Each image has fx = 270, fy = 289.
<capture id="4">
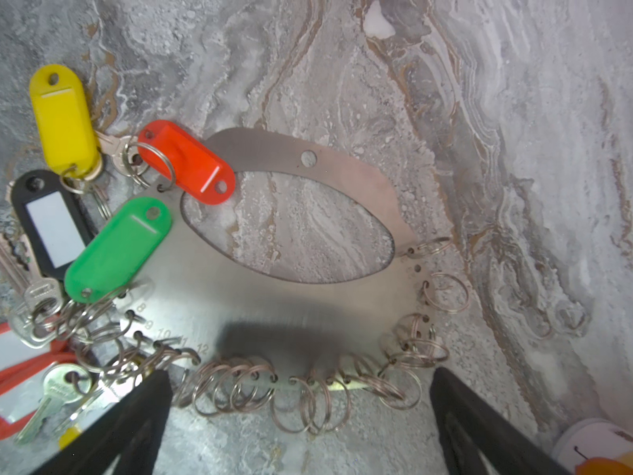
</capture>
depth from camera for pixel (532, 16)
Looks like 182 millimetres.

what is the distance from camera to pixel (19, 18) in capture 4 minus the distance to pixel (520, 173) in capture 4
Looks like -66 millimetres.

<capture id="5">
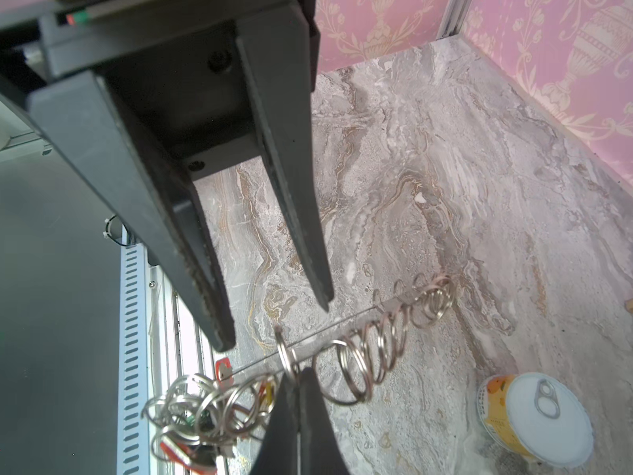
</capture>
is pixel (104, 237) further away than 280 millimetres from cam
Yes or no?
Yes.

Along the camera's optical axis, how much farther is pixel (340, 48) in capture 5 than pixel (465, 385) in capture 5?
That's about 319 millimetres.

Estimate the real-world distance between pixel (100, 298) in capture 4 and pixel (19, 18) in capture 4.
About 126 millimetres.

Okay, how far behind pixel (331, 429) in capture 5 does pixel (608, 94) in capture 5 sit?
419 millimetres behind.

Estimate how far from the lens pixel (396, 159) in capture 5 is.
It's about 514 millimetres away.

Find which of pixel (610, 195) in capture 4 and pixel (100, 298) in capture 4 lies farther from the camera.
I think pixel (610, 195) in capture 4.

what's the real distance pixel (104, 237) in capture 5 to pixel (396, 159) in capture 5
About 548 millimetres.

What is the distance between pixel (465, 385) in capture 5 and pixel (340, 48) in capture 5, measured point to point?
It comes to 712 millimetres.

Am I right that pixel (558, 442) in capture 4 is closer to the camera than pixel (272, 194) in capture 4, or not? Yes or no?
No.

